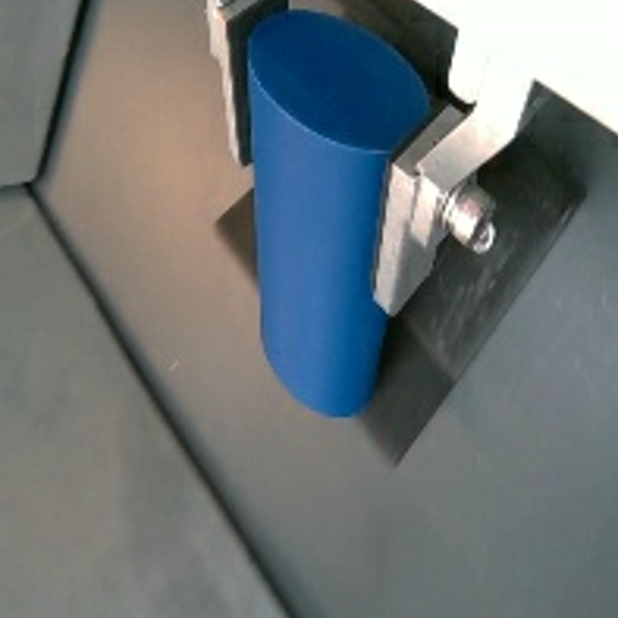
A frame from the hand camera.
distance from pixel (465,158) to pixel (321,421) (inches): 7.1
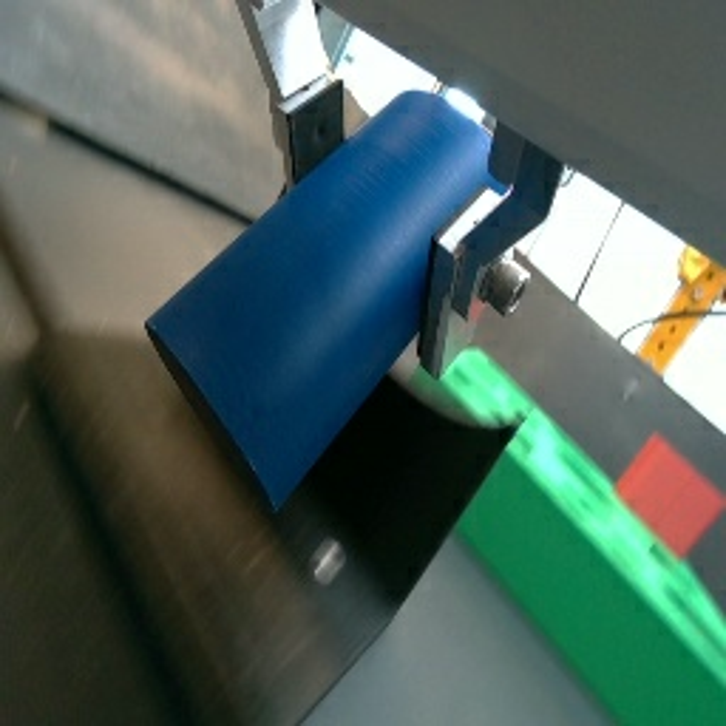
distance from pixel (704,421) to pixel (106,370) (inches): 22.3
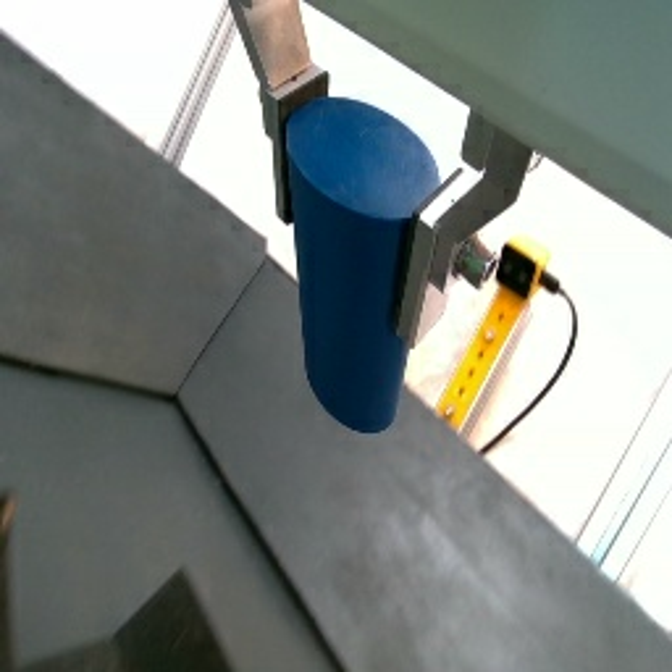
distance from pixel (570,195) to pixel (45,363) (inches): 22.5
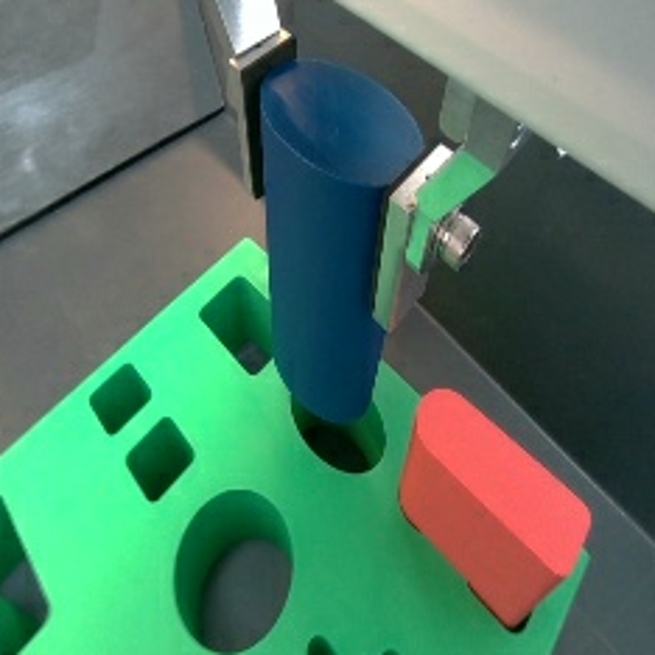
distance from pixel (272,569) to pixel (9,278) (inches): 11.1
